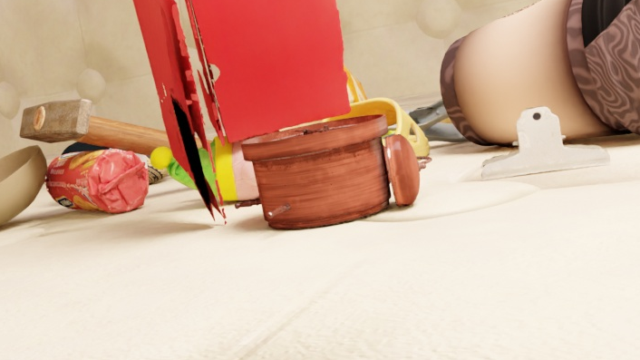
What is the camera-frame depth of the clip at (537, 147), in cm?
70.7
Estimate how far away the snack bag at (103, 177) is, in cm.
99.5
